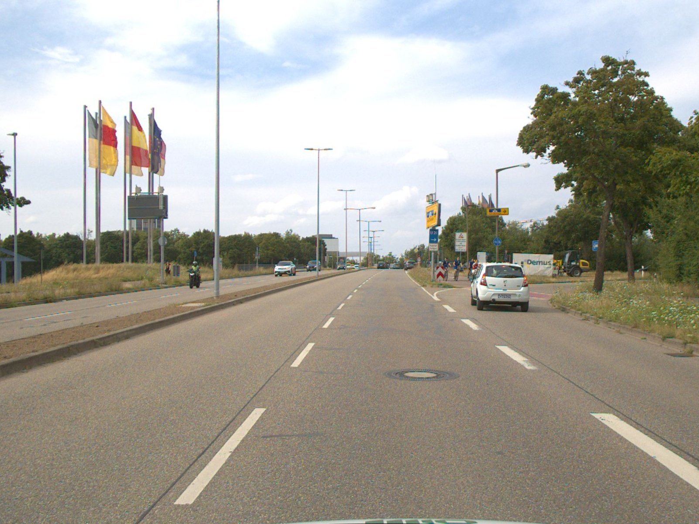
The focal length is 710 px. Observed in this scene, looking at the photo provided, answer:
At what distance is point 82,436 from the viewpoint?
620 cm

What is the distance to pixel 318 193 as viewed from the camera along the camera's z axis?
59.3 m

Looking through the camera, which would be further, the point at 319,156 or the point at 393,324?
the point at 319,156

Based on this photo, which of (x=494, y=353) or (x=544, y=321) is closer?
(x=494, y=353)

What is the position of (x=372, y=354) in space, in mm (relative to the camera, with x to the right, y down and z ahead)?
(387, 1478, 11776)

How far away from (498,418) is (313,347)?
637cm

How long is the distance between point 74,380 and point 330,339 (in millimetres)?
5786

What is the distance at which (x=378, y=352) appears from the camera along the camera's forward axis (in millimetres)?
12174

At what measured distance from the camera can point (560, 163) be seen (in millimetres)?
28706

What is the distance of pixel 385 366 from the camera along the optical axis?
1045 centimetres

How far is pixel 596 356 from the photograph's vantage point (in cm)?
1172

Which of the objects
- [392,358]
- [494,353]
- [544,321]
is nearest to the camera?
[392,358]

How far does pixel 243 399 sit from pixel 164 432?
1.50 m

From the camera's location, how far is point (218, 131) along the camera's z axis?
2491cm

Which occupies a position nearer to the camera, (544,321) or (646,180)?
(544,321)

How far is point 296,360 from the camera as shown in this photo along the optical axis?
11109mm

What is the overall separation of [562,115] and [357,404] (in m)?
19.5

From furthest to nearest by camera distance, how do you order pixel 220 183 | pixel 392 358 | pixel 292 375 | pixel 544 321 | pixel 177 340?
pixel 220 183 → pixel 544 321 → pixel 177 340 → pixel 392 358 → pixel 292 375

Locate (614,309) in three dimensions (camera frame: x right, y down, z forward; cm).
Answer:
(706, 121, 1850)

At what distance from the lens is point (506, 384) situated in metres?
8.81

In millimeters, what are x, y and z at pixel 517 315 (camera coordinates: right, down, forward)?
(5008, 1539, 20884)

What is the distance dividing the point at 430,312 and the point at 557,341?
774 centimetres

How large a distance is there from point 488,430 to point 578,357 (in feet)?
18.5
